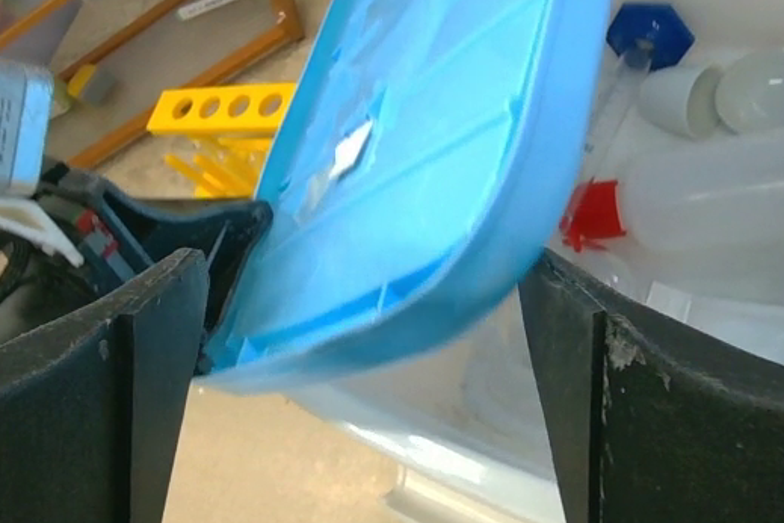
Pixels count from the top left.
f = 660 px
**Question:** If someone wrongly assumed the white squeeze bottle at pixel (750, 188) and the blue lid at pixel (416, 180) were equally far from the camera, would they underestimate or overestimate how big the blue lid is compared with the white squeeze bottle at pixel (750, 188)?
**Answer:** Overestimate

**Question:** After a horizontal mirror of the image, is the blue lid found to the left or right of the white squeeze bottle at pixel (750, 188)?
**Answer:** Right

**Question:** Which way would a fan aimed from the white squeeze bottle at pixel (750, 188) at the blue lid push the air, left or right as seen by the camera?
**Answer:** Left

